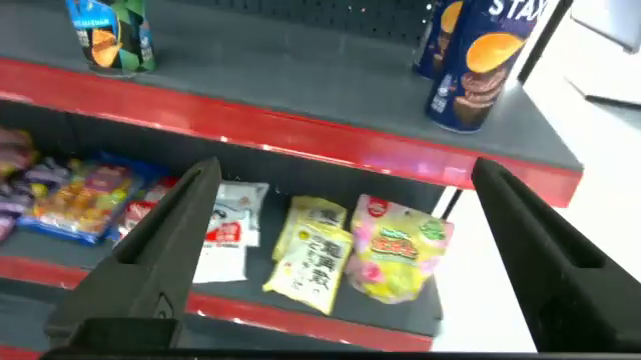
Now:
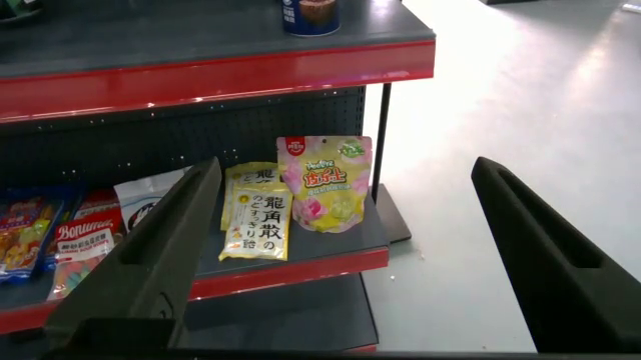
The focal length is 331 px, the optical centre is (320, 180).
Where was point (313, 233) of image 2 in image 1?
[362, 295]
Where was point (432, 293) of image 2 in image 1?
out of view
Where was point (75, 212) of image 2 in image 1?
[147, 192]
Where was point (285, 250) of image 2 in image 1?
[330, 304]
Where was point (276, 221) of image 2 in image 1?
[329, 270]
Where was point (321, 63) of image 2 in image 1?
[455, 161]
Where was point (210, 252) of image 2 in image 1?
[256, 278]
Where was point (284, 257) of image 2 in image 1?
[327, 311]
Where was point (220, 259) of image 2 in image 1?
[264, 289]
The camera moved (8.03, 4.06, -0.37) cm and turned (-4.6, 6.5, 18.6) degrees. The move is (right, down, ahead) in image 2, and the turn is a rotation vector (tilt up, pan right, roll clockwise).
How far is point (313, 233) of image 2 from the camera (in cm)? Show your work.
Match in image 1: (362, 295)
Lens distortion: small
With the camera's turn undone = (362, 295) rotated by (4.6, -6.5, -18.6) degrees = (353, 252)
Disparity in x = 353 − 313 = 40 px
Pixels from centre = 353 − 320 = 33 px
Depth = (focal length × move right − pixels from centre × move ahead) / disparity = (331 × 8.03 − 33 × (-0.37)) / 40 = (2657.93 − (-12.21)) / 40 = 2670.14 / 40 = 66.8 cm
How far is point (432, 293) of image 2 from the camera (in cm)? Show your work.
Match in image 1: out of view, so can't triangulate
Depth ≈ 111.2 cm
